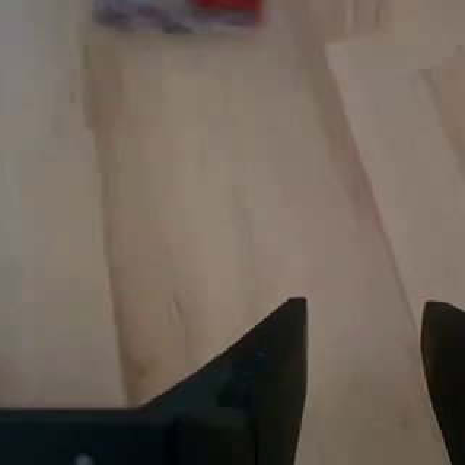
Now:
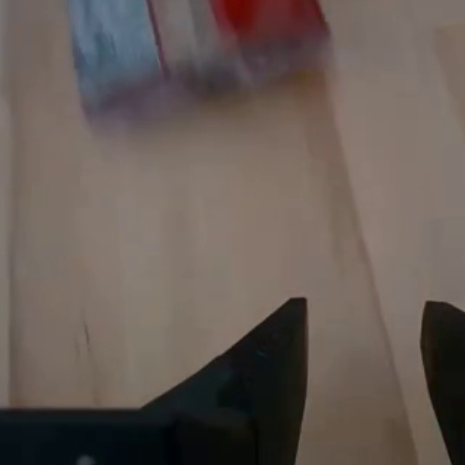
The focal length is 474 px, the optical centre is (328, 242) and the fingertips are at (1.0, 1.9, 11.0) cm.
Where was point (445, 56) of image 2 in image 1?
[429, 89]
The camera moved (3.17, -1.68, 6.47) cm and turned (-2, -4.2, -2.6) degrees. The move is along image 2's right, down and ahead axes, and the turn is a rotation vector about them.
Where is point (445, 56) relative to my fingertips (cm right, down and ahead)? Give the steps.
Match in image 1: (429, 89)
Lens distortion: small
With the camera's turn undone = (429, 89) rotated by (2, 4.2, 2.6) degrees = (475, 73)
Disparity in x = 475 - 445 = 30 px
Pixels from centre = 475 - 328 = 147 px
Depth = (focal length · move right - pixels from centre · move ahead) / disparity = (474 · 3.17 - 147 · 6.47) / 30 = (1502.58 - 951.09) / 30 = 551.49 / 30 = 18.4 cm
Right of the camera = (x - centre x) · depth / focal length = (445 - 328) · 18.4 / 474 = 4.5 cm
Down from the camera = (y - centre y) · depth / focal length = (56 - 242) · 18.4 / 474 = -7.2 cm
Offset = (right, down, depth) - fingertips = (4.5, -7.2, 18.4) - (1.0, 1.9, 11.0) = (3.5, -9.1, 7.4) cm
If I closed now, would that point be between the fingertips? no
